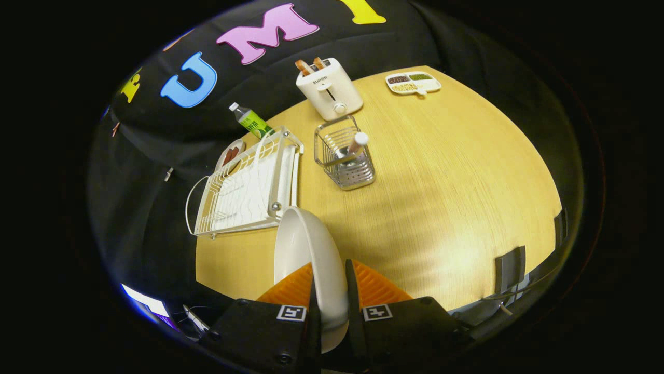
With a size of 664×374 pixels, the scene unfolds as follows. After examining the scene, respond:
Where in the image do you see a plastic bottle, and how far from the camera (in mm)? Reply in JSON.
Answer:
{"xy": [251, 120], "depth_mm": 431}

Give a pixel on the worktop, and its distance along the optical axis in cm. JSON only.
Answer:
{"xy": [441, 198], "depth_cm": 21.4}

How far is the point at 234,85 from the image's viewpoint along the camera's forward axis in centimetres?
48.1

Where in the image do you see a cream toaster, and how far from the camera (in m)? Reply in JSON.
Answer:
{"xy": [329, 88], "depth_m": 0.313}

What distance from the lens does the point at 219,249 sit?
41.0 cm

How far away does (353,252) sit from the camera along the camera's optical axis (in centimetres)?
24.3

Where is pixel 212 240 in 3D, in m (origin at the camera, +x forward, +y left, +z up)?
(0.449, 0.423, -0.185)

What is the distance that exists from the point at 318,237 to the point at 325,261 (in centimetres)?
2.4

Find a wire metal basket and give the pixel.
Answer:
[344, 156]

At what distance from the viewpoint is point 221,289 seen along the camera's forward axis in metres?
0.337

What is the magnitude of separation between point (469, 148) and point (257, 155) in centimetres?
37.3

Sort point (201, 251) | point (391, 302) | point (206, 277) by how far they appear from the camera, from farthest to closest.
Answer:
1. point (201, 251)
2. point (206, 277)
3. point (391, 302)

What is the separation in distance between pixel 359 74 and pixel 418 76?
0.296 m

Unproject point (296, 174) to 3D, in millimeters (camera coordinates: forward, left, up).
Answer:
(349, 84, 46)

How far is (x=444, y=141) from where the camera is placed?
249mm

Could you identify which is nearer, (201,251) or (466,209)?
(466,209)

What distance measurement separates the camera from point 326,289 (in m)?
0.086

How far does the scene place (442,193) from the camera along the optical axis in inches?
8.51

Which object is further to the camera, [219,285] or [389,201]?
[219,285]

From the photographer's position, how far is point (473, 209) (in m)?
0.181

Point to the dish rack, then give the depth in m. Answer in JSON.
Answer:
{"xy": [249, 187], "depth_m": 0.440}

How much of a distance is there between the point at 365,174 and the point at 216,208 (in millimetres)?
537

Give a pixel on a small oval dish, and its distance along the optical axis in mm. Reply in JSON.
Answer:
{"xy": [230, 154], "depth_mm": 629}
